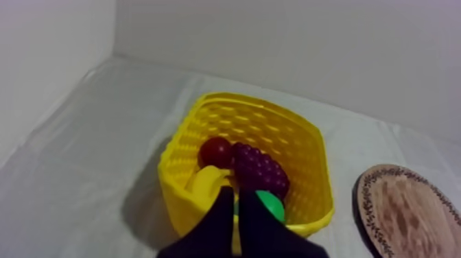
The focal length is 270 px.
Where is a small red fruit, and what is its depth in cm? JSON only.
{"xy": [215, 152], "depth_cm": 39.7}
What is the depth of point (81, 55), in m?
0.532
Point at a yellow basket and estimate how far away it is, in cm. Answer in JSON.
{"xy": [236, 116], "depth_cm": 41.7}
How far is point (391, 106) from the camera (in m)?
0.700
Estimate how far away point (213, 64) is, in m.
0.702
